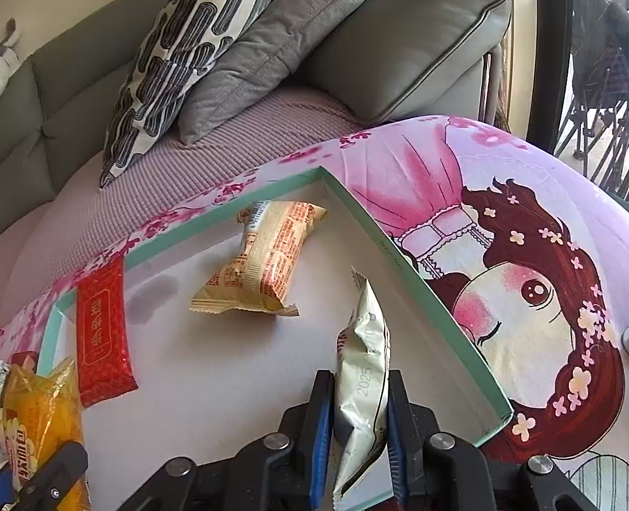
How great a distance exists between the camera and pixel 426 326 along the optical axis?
0.536 ft

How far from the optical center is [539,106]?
65.6cm

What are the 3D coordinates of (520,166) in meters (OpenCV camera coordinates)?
(0.189, -0.090, 0.253)

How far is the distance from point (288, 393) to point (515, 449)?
120 mm

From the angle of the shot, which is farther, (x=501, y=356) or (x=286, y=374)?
(x=286, y=374)

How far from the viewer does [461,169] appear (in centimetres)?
26.5

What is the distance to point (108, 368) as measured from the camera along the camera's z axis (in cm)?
18.6

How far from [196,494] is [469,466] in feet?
0.215

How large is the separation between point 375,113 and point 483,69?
20.3 centimetres

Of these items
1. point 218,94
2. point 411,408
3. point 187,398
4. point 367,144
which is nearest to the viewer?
point 411,408

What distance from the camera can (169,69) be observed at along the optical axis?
1.171 feet

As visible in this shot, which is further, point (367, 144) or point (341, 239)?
point (367, 144)

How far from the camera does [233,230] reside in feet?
0.878

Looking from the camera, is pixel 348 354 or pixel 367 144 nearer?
pixel 348 354

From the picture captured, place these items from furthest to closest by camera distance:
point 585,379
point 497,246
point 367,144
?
point 367,144
point 497,246
point 585,379

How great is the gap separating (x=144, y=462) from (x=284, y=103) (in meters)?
0.474

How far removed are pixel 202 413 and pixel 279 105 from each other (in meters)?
0.434

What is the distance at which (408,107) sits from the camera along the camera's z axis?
1.241ft

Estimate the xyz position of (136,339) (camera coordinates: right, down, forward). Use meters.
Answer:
(-0.138, 0.059, 0.216)

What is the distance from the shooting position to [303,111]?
432 mm

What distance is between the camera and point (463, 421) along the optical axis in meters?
0.123

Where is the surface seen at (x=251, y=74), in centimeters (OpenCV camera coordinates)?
(-9.8, -26.7, 41.7)

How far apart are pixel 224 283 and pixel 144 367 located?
0.303 ft
